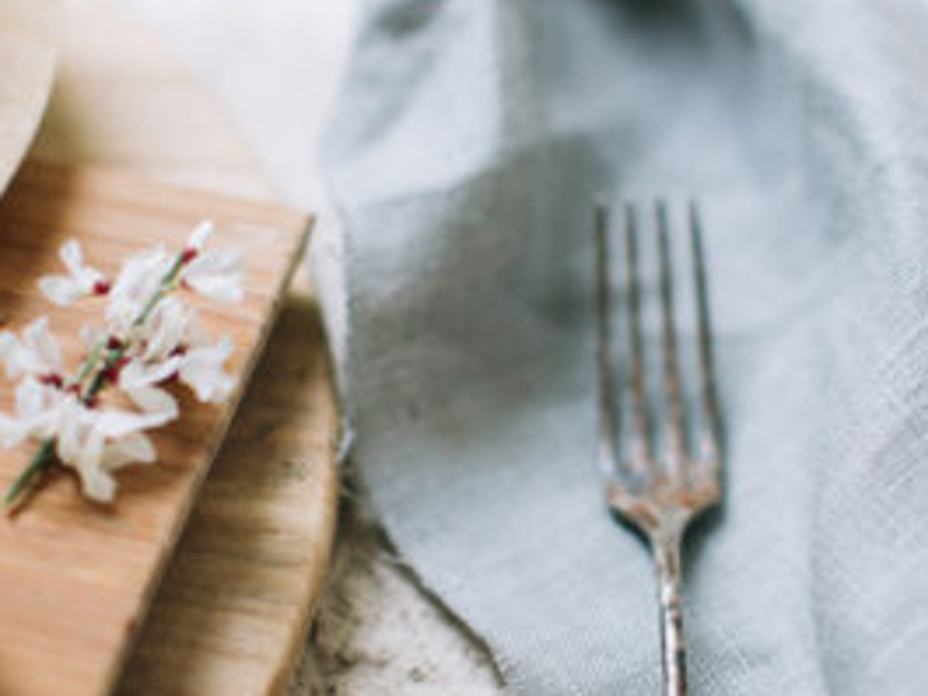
> Give me the direct distance from the white blossom @ (117, 361) to the fork tine @ (604, 348). Answer in cm.
10.1 cm
> What's the camera's distance to the spot at pixel (786, 365)? Answer in cm.
43.9 cm
> Taking depth into account, what's the distance between the spot at pixel (593, 103) and the flower stem @ (92, 382)? Answer in cm.
15.8 cm
> What's the camera's distance to the spot at pixel (593, 103)? Answer in cm.
49.4 cm
